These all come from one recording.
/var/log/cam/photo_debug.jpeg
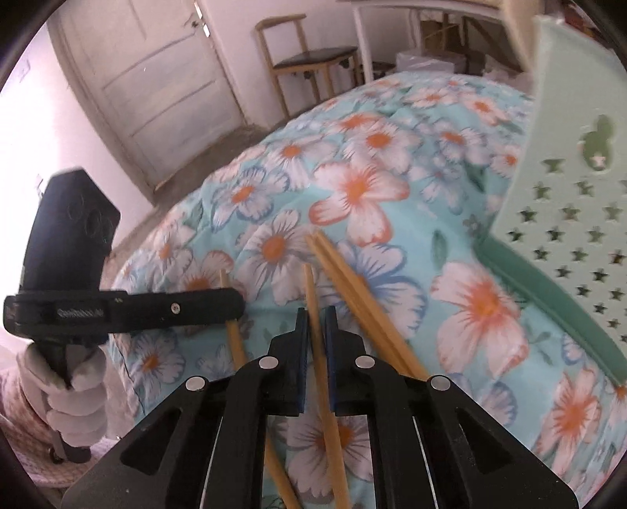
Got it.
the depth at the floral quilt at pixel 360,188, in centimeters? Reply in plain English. The depth at the floral quilt at pixel 360,188 is 14.9cm.
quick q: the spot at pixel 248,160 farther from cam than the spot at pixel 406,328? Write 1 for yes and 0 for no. 1
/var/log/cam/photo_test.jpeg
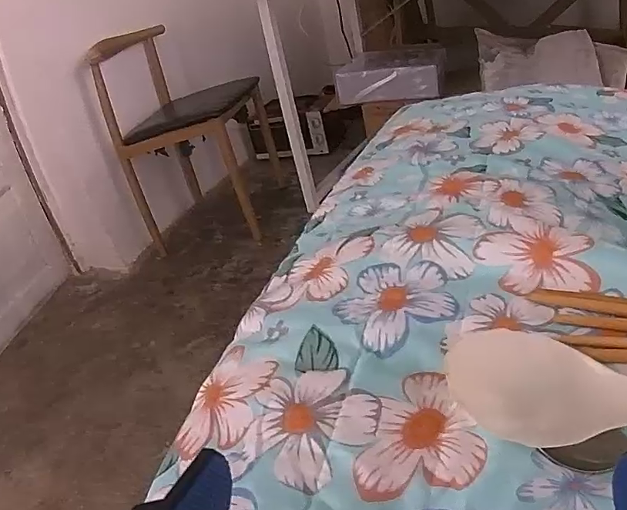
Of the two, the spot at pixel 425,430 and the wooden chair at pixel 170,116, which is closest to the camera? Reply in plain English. For the spot at pixel 425,430 versus the wooden chair at pixel 170,116, closer to the camera is the spot at pixel 425,430.
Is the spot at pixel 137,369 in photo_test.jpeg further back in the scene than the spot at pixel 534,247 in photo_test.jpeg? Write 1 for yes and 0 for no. 1
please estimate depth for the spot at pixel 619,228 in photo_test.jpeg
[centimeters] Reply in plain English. The estimated depth of the spot at pixel 619,228 in photo_test.jpeg from the camera is 27.1cm.
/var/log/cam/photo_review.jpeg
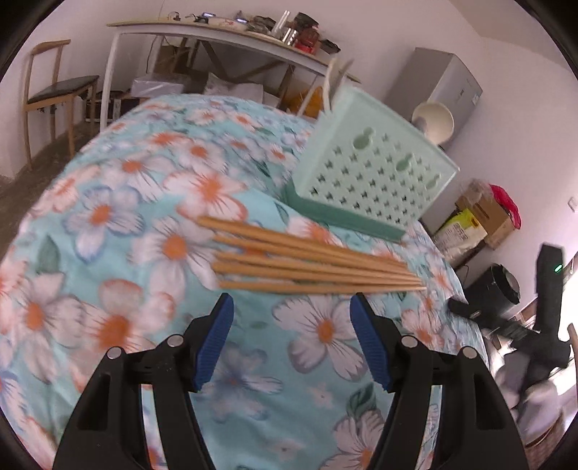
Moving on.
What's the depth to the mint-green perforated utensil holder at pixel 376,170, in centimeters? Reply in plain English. The camera's distance to the mint-green perforated utensil holder at pixel 376,170 comes out to 20.5cm.
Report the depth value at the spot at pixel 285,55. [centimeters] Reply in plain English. The depth of the spot at pixel 285,55 is 66.2cm.
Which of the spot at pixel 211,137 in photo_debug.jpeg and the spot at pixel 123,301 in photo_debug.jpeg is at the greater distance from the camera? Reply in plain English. Comparing the spot at pixel 123,301 in photo_debug.jpeg and the spot at pixel 211,137 in photo_debug.jpeg, the more distant object is the spot at pixel 211,137 in photo_debug.jpeg.
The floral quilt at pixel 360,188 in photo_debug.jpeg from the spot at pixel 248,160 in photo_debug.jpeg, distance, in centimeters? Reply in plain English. The Euclidean distance from the floral quilt at pixel 360,188 in photo_debug.jpeg to the spot at pixel 248,160 in photo_debug.jpeg measures 11.5cm.
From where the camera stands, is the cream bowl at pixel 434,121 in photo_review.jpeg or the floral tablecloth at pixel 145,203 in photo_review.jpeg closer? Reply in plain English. For the cream bowl at pixel 434,121 in photo_review.jpeg versus the floral tablecloth at pixel 145,203 in photo_review.jpeg, closer to the camera is the floral tablecloth.
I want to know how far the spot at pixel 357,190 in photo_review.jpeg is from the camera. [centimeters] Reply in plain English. From the lens, the spot at pixel 357,190 in photo_review.jpeg is about 22.2cm away.
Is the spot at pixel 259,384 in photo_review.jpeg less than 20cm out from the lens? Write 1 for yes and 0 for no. 1
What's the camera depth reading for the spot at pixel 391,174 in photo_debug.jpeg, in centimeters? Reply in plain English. From the lens, the spot at pixel 391,174 in photo_debug.jpeg is about 14.9cm away.
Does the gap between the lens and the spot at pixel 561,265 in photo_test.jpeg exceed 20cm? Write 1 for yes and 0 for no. 1
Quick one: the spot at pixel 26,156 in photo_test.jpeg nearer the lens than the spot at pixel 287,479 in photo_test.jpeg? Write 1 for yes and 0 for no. 0
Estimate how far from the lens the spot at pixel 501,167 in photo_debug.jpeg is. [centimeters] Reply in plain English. The z-distance from the camera to the spot at pixel 501,167 in photo_debug.jpeg is 15.1cm.
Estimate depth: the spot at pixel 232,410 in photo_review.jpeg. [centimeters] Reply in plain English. The photo places the spot at pixel 232,410 in photo_review.jpeg at a depth of 8.5cm.
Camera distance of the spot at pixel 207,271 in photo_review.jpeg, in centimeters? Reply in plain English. The depth at the spot at pixel 207,271 in photo_review.jpeg is 13.3cm.
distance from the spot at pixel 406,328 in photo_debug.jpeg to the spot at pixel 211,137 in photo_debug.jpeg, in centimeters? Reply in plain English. A straight line from the spot at pixel 406,328 in photo_debug.jpeg to the spot at pixel 211,137 in photo_debug.jpeg would be 171.2cm long.
